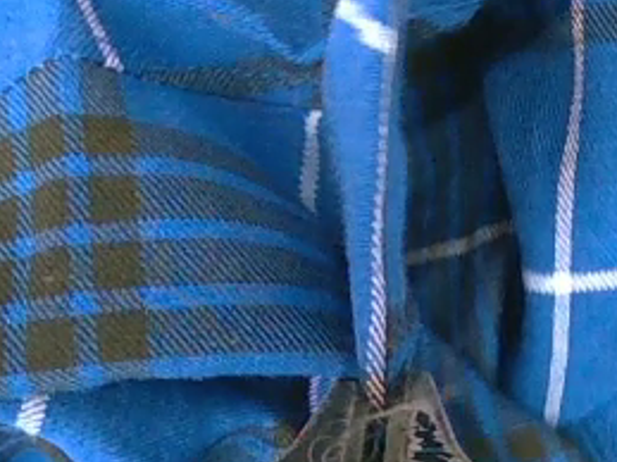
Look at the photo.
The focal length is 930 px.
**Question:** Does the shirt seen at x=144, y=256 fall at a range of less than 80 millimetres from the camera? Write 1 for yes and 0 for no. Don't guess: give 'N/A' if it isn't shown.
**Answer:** 0

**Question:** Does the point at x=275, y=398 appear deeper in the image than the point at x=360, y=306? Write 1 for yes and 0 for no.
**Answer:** 1

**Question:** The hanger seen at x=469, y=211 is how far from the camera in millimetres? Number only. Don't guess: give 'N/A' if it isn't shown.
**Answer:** N/A

